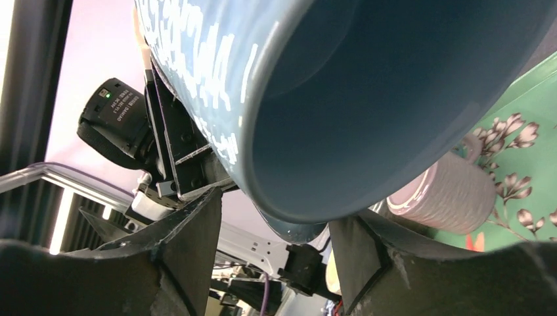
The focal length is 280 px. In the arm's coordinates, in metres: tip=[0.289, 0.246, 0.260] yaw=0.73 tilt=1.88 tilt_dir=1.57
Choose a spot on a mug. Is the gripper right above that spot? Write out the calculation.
Mug: pixel (445, 200)
Going straight down, the gripper lands: right of the image
Offset right in the image ≈ 0.040 m, after correcting for the viewing angle (in raw pixels, the point is left of the landing spot)
Offset up in the image ≈ 0.163 m
Image right, in the arm's axes = (cos(yaw), sin(yaw)) = (cos(0.73), sin(0.73)) = (0.745, 0.667)
Image up, in the arm's axes = (-sin(yaw), cos(yaw)) = (-0.667, 0.745)
Move = offset right × image right + offset up × image up = 0.040 × (0.745, 0.667) + 0.163 × (-0.667, 0.745) = (-0.079, 0.148) m
New position = tip + move = (0.289, 0.246) + (-0.079, 0.148) = (0.210, 0.394) m
Length of the move = √((-0.079)² + 0.148²) = 0.168 m
Lined up (within 0.02 m)? 0.168 ≥ 0.02, so no
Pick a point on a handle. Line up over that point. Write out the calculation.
Handle: pixel (472, 143)
Going straight down, the gripper lands: right of the image
Offset right in the image ≈ 0.122 m, after correcting for the viewing angle (in raw pixels, the point is left of the landing spot)
Offset up in the image ≈ 0.218 m
Image right, in the arm's axes = (cos(yaw), sin(yaw)) = (cos(0.73), sin(0.73)) = (0.745, 0.667)
Image up, in the arm's axes = (-sin(yaw), cos(yaw)) = (-0.667, 0.745)
Move = offset right × image right + offset up × image up = 0.122 × (0.745, 0.667) + 0.218 × (-0.667, 0.745) = (-0.055, 0.244) m
New position = tip + move = (0.289, 0.246) + (-0.055, 0.244) = (0.234, 0.490) m
Length of the move = √((-0.055)² + 0.244²) = 0.250 m
Lined up before the move (within 0.02 m)? 0.250 ≥ 0.02, so no
